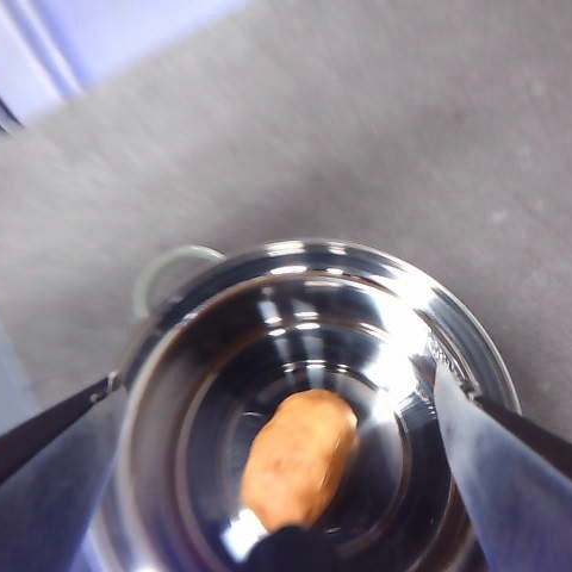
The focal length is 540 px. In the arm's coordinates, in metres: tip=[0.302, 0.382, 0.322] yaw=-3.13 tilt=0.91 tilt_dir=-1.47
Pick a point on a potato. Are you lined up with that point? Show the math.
Potato: at (298, 459)
Where the gripper would land if lowered vertically: (320, 513)
Error right in the picture ≈ -0.012 m
Error up in the picture ≈ 0.026 m
Picture right, in the arm's axes = (cos(yaw), sin(yaw)) = (cos(-3.13), sin(-3.13)) = (-1.000, -0.012)
Picture up, in the arm's axes = (-sin(yaw), cos(yaw)) = (0.012, -1.000)
Move = error right × picture right + error up × picture up = -0.012 × (-1.000, -0.012) + 0.026 × (0.012, -1.000) = (0.012, -0.026) m
Goal = tip + move = (0.302, 0.382) + (0.012, -0.026) = (0.314, 0.356) m
Length of the move = √(0.012² + (-0.026)²) = 0.029 m
Lined up (within 0.02 m)? 0.029 ≥ 0.02, so no
